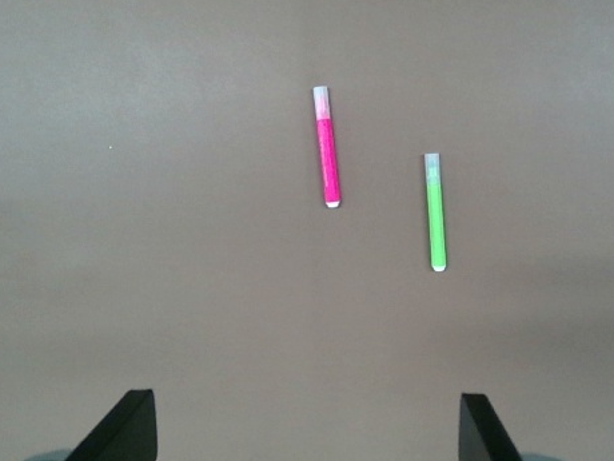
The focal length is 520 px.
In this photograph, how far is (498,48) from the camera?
0.539 meters

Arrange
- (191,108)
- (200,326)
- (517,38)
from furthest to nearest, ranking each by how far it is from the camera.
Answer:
(200,326) > (191,108) > (517,38)

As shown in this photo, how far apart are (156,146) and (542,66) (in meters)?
0.437

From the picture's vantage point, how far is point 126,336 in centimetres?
63.9

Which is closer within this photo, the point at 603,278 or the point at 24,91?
the point at 603,278

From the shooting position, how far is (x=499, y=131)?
0.552 meters

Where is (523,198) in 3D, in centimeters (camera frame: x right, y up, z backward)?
(24.3, 3.6, -56.0)

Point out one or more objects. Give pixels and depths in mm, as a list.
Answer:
- green pen (437,213): 567 mm
- magenta pen (329,148): 573 mm

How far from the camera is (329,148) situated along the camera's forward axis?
573 mm

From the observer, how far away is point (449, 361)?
599 millimetres

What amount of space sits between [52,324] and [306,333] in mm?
307

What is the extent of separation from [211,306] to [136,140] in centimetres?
20.9

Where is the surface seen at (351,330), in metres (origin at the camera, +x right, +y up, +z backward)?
(0.053, -0.117, -0.607)

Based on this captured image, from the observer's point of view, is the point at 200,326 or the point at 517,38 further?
the point at 200,326

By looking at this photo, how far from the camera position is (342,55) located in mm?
559

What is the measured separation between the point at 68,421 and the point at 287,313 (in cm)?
31.0

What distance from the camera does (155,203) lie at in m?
0.609

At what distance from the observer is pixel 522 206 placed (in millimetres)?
562
